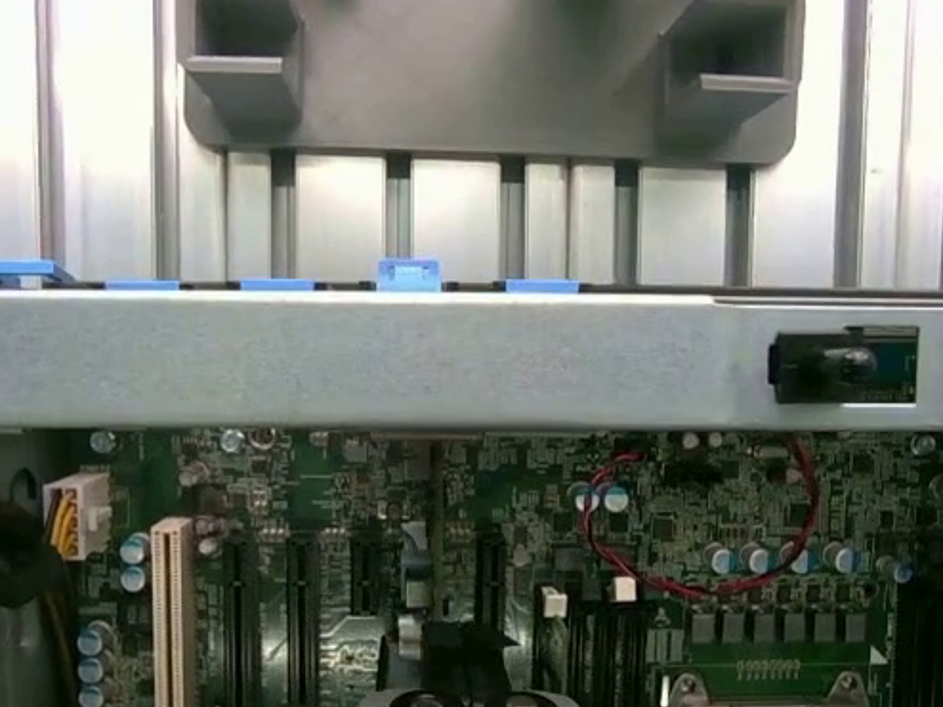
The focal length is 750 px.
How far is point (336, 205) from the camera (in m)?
0.259
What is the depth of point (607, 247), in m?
0.263
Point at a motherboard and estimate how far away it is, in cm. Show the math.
Pixel: (319, 543)
Endpoints: (78, 604), (895, 611)
Size in pixels = √((895 − 78)² + (611 − 604)²) = 817 px
Real size ≈ 27.3 cm
Depth = focal length × real size ÷ size in pixels = 750 × 27.3 ÷ 817 = 25.1 cm
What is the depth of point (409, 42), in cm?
25.0
